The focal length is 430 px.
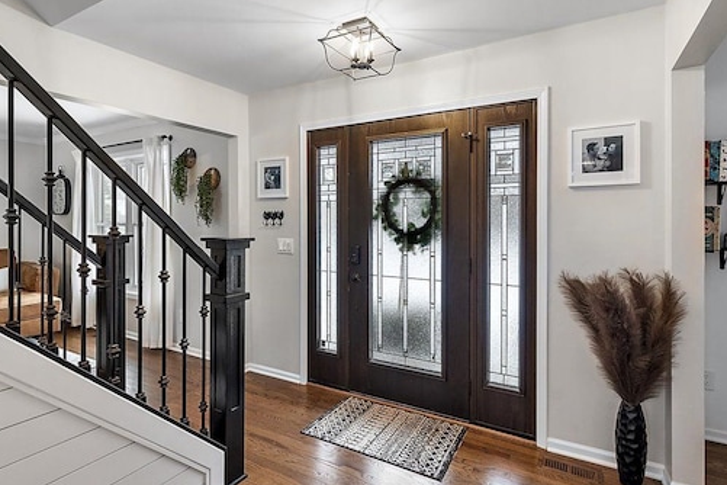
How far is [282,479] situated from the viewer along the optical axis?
7.49 feet

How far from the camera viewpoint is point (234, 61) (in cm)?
299

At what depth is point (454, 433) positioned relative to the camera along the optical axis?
275cm

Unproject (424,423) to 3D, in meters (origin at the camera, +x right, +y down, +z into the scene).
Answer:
(0.40, 1.20, 2.88)

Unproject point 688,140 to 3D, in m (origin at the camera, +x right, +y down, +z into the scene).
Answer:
(1.58, -0.50, 2.06)

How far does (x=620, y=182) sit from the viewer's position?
233 cm

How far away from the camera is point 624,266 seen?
236 centimetres

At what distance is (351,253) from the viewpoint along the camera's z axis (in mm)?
3302

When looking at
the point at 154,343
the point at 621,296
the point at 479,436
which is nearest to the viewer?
the point at 621,296

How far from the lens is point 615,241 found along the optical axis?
2.37 m

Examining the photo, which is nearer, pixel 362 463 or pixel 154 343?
pixel 362 463

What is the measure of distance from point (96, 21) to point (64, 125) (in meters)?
1.30

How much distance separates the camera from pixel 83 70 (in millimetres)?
2609

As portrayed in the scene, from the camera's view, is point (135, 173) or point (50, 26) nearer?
point (50, 26)

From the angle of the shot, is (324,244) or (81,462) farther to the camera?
(324,244)

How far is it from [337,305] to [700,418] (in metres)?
2.28

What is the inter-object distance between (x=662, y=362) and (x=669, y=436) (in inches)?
16.5

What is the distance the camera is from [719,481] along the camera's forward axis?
229 cm

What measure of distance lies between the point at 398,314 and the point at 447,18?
6.48 ft

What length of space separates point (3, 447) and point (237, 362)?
963 mm

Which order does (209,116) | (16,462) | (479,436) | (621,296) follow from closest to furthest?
(16,462) → (621,296) → (479,436) → (209,116)

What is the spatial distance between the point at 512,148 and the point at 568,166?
1.18 ft

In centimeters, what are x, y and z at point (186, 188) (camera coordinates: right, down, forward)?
(-183, -57, 438)
